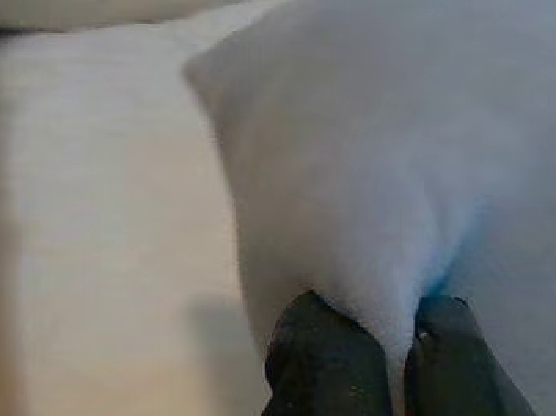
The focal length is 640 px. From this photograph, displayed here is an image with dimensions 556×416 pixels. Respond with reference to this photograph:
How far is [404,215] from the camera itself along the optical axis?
0.299 feet

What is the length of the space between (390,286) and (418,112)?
2.03 inches

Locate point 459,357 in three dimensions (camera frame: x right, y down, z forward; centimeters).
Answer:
(2.0, 1.7, 7.0)

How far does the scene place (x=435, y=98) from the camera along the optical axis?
0.419 feet

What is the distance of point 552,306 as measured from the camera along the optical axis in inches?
3.87

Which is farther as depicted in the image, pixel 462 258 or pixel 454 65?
pixel 454 65

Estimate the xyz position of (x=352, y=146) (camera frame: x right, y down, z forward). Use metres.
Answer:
(0.013, -0.010, 0.110)

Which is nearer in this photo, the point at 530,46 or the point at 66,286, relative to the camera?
the point at 530,46

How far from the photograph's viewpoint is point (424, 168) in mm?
104

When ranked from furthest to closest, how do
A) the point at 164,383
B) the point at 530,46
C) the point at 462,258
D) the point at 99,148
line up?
the point at 99,148
the point at 164,383
the point at 530,46
the point at 462,258

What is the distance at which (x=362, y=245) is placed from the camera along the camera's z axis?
0.280ft

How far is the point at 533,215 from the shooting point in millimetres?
109

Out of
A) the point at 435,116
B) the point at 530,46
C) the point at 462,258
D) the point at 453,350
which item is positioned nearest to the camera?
the point at 453,350

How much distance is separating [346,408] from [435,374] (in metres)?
0.01

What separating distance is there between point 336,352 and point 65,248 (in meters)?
0.46

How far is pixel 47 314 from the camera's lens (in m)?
0.43

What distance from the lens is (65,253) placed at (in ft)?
1.61

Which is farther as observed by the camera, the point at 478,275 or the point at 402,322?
the point at 478,275

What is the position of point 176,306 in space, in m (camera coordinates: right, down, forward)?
(-0.067, 0.066, 0.428)

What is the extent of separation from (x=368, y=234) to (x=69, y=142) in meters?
0.61

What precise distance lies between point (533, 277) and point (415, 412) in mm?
45

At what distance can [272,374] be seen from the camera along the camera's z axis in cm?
7.9

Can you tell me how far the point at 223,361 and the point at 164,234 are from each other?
15.0 centimetres
